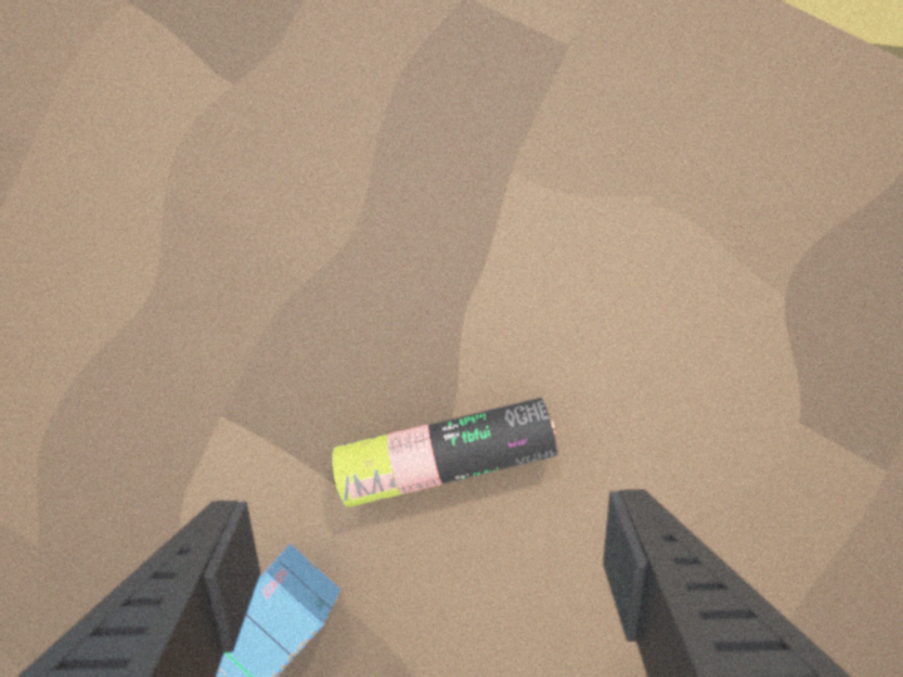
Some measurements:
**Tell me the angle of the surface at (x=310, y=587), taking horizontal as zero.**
90°

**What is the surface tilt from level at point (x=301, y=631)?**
0°

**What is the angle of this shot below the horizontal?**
89°

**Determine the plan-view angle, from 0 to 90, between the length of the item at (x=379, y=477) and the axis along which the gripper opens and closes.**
12°

